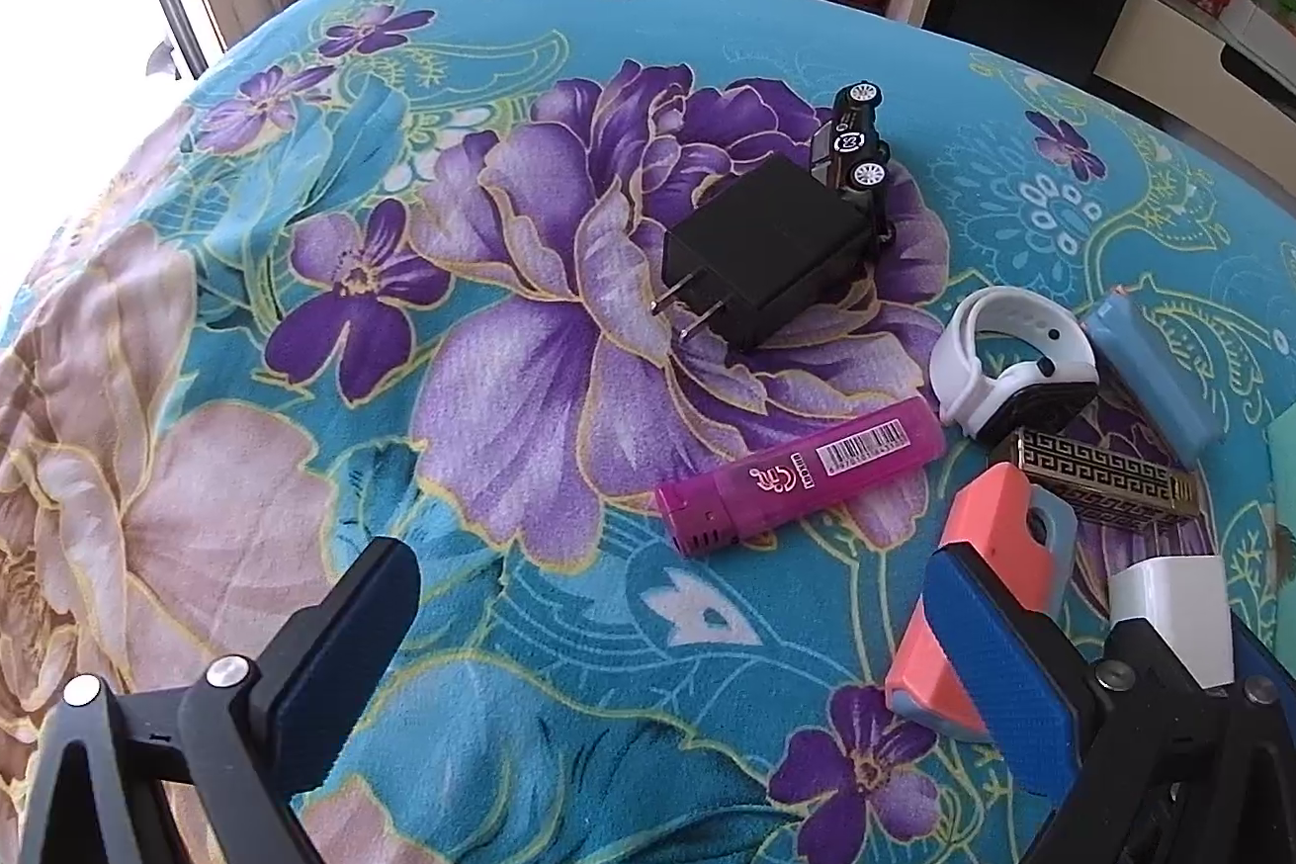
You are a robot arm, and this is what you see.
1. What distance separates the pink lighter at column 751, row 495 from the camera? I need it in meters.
Around 0.146 m.
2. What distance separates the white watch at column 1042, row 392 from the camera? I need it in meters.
Around 0.144 m.
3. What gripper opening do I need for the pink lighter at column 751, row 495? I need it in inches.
Around 0.7 in.
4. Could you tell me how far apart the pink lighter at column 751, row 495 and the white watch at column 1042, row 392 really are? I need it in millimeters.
Around 86 mm.
